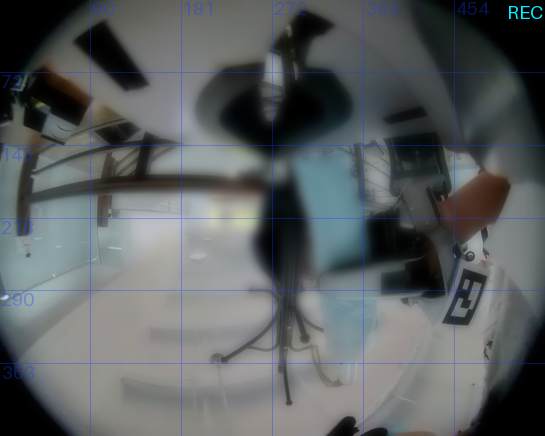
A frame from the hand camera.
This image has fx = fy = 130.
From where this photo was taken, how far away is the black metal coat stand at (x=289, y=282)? Around 31.6 centimetres.
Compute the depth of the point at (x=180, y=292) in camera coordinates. Around 332.4 centimetres.
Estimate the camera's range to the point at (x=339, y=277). Around 9.6 centimetres.
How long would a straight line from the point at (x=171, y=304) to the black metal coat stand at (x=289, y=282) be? Around 440.3 centimetres.
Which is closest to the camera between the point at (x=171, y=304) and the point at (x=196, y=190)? The point at (x=196, y=190).
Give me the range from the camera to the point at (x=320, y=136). Around 6.4 centimetres.
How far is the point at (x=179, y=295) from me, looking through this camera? Around 317.3 centimetres.
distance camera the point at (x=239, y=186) Around 56.1 centimetres.
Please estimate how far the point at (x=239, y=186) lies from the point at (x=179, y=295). Around 448.4 centimetres.
